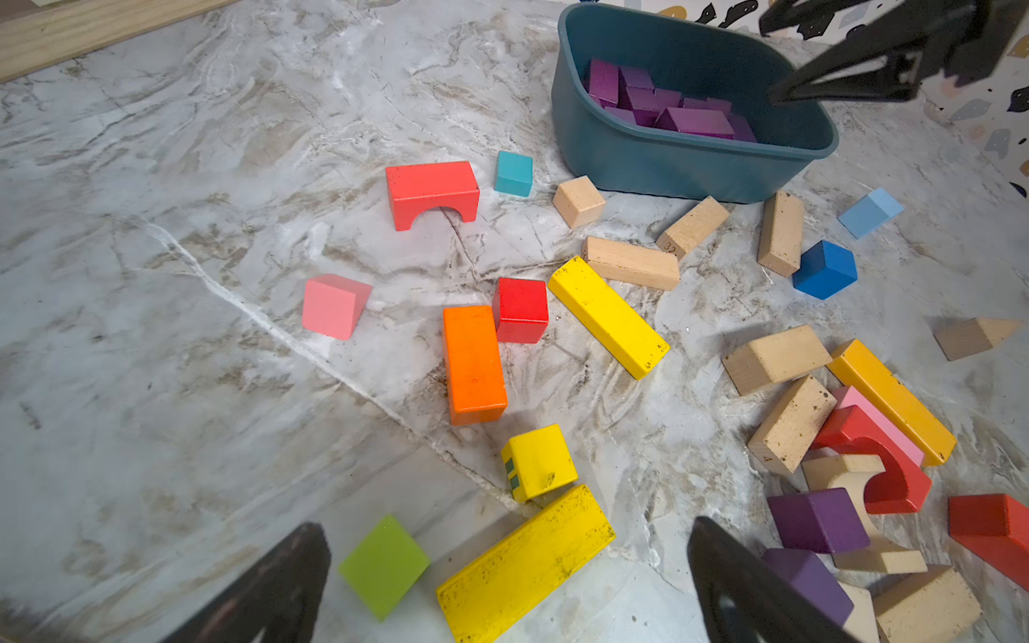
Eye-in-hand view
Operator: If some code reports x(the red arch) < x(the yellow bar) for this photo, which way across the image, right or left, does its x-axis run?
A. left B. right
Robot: B.
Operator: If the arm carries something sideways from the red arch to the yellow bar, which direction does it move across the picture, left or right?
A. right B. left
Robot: A.
